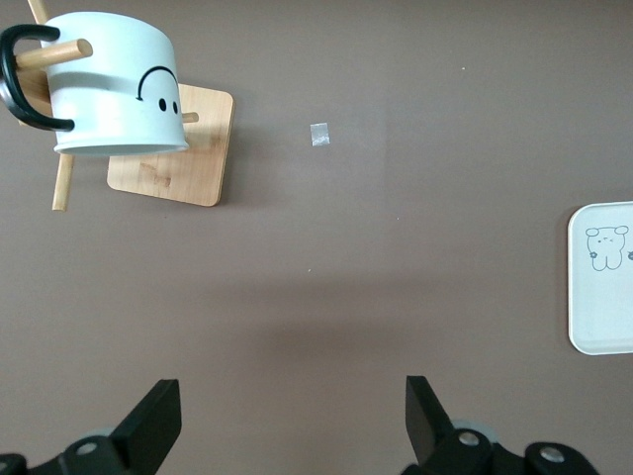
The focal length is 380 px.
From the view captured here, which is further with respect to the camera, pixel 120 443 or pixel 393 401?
pixel 393 401

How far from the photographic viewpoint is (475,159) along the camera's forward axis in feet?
1.754

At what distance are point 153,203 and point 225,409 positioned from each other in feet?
1.072

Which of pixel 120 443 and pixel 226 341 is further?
pixel 226 341

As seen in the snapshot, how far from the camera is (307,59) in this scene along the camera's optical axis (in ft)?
1.725

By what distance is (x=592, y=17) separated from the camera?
510 millimetres

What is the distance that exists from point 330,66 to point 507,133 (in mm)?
262

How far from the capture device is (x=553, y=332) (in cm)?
55.7

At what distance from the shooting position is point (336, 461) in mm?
587

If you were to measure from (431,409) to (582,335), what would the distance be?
0.556 metres

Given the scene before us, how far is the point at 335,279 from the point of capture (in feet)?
1.828

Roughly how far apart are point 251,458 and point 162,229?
1.237 feet

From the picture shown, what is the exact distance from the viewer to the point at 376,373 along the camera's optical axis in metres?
0.570

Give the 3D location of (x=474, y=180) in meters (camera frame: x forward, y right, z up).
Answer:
(0.538, 0.217, 0.086)

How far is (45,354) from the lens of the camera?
1.905 feet

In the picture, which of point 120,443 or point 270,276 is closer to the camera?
point 120,443

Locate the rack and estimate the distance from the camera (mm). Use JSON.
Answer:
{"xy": [203, 158], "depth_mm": 535}

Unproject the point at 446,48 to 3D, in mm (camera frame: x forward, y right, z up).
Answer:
(519, 173, 263)
